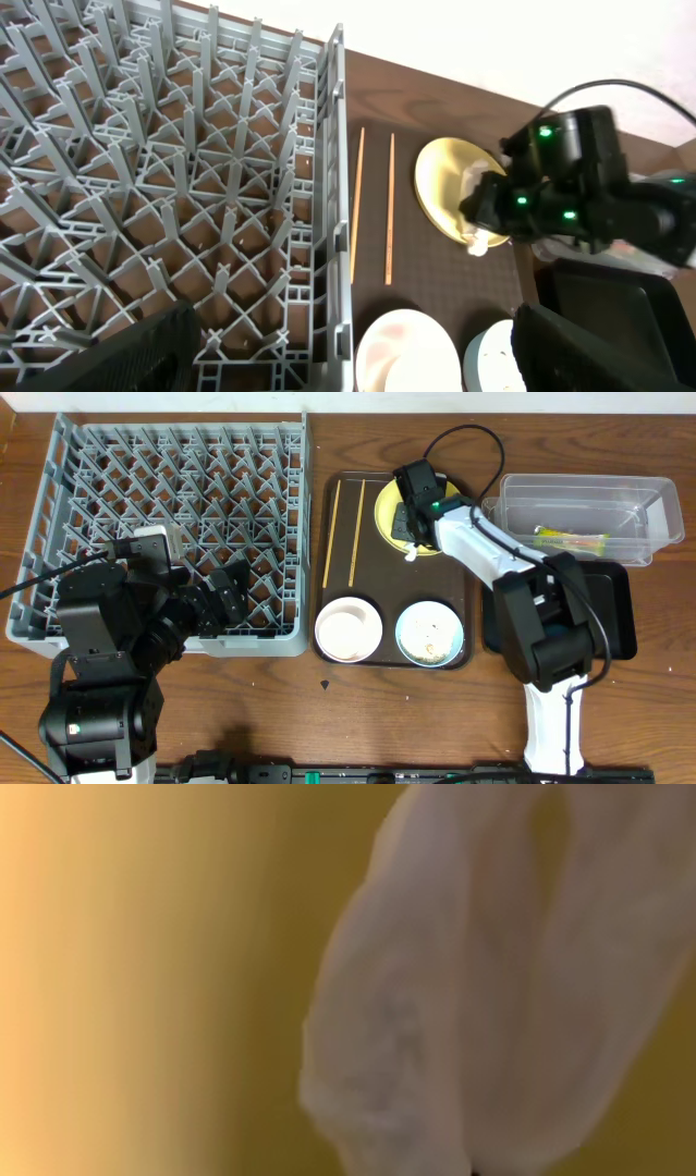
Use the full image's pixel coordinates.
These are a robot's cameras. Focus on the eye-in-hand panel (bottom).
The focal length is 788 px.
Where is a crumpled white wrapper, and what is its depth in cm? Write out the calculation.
Position in the image: (525, 964)
Opposite edges: (393, 813), (694, 950)
Size in the image = sqrt((694 - 393)^2 + (950 - 813)^2) = 331 px
Real size: about 4.0 cm
Distance from the camera = focal length * real size / size in the image = 788 * 4.0 / 331 = 9.5 cm
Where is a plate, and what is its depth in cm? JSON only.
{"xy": [16, 964], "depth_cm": 10.5}
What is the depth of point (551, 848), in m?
0.09
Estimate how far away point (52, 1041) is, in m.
0.11
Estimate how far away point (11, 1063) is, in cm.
10.6
